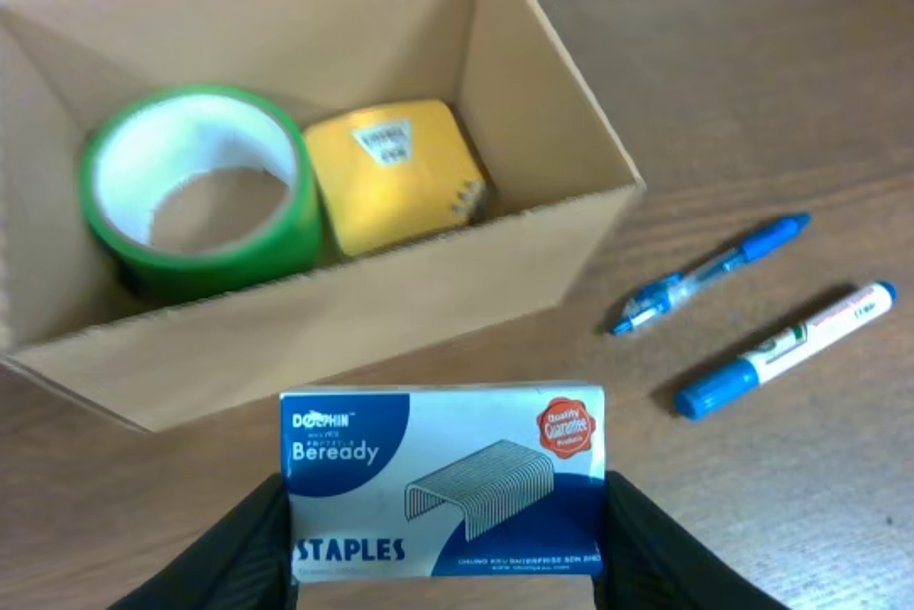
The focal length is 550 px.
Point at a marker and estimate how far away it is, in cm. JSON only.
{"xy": [808, 338], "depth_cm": 26.2}
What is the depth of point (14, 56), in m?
0.190
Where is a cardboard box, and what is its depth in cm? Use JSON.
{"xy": [73, 56], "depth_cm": 20.9}
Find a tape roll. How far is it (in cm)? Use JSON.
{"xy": [193, 133], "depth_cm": 25.0}
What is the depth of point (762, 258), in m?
0.296
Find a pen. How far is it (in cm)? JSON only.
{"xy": [660, 297], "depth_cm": 26.9}
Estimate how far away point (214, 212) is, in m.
0.267
